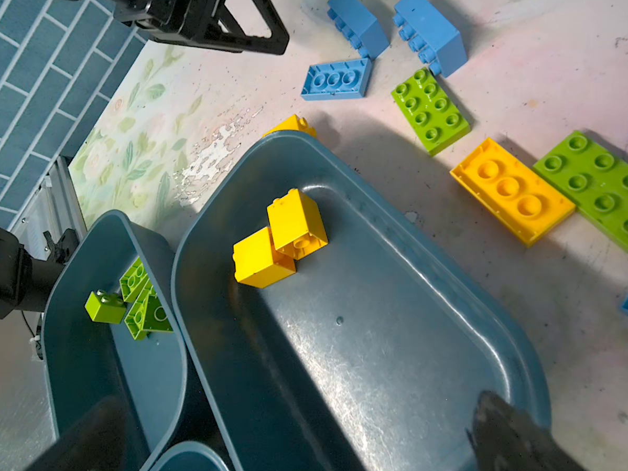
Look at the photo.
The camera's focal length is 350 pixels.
If this photo were cut into a left photo and a right photo, which one, left or right, would the small lime green lego seen at column 439, row 122 mostly fit into?

Right.

If someone accidentally deleted half the image and the yellow oblong brick seen at column 526, row 203 vanished, which half went, right or left?

Right.

As the camera sees it, are both 'the gripper isn't right of the small lime green lego seen at column 439, row 122' and 'the small lime green lego seen at column 439, row 122 isn't left of the gripper' true?

Yes.

Is the yellow oblong brick seen at column 526, row 203 inside a full-height crop that spans from the image's left edge to the gripper?

No.

